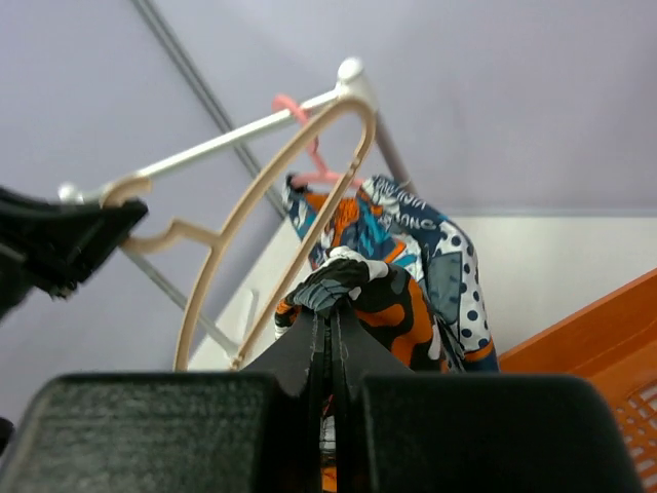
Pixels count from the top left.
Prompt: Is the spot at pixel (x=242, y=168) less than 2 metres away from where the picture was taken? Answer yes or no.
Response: Yes.

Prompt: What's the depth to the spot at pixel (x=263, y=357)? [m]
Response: 0.09

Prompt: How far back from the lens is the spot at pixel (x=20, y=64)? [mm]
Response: 721

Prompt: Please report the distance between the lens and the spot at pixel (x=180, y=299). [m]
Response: 0.78

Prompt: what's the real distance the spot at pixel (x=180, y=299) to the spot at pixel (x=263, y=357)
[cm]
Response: 75

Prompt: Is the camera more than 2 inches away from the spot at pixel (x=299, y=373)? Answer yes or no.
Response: Yes.

